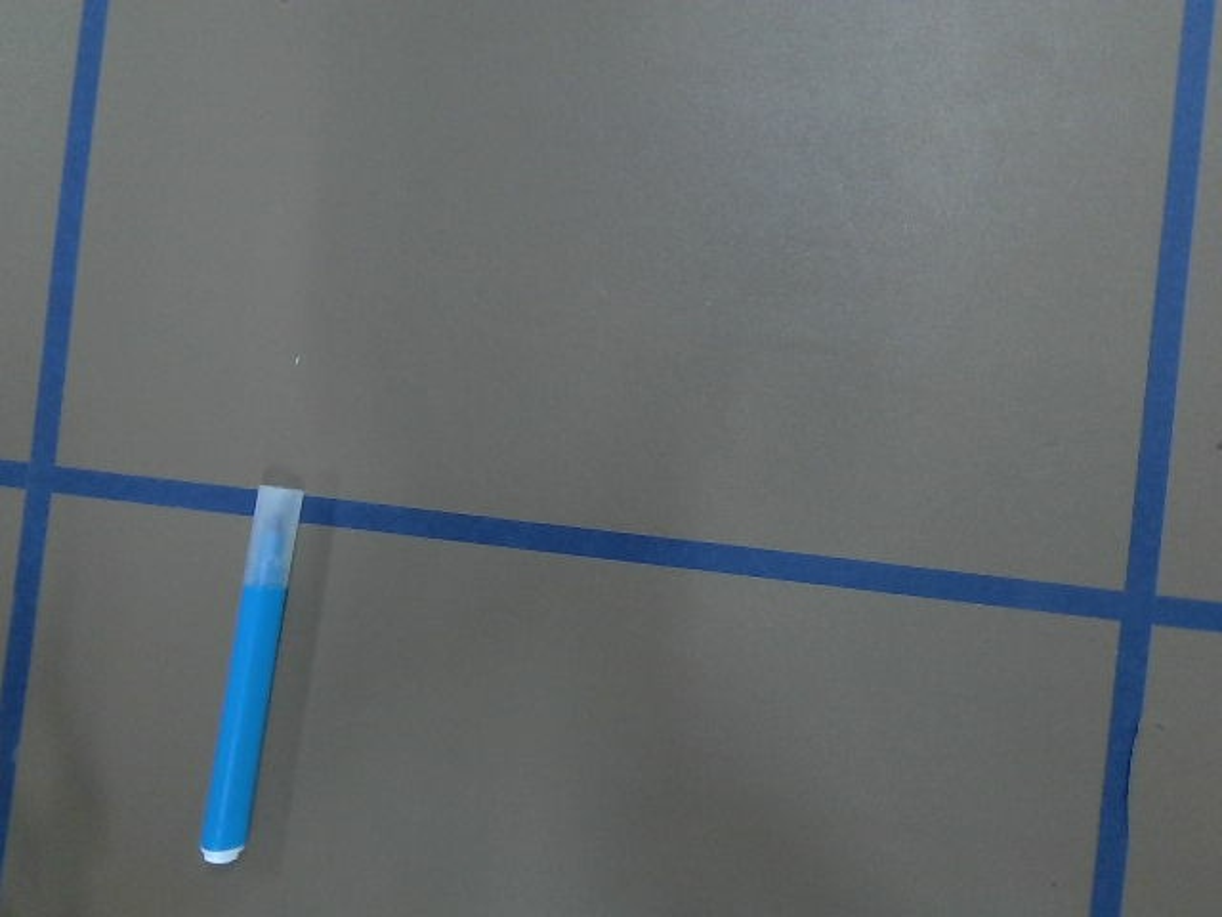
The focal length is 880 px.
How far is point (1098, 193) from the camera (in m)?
0.300
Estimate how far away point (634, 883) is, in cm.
30.5
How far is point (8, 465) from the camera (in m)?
0.329
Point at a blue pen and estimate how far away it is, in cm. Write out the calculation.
Pixel: (277, 507)
Edges: (220, 862), (281, 487)
Size in pixels = sqrt((281 - 220)**2 + (862 - 487)**2) = 380 px
True size ~ 13.2 cm
Depth = focal length * true size / size in pixels = 880 * 13.2 / 380 = 30.6 cm
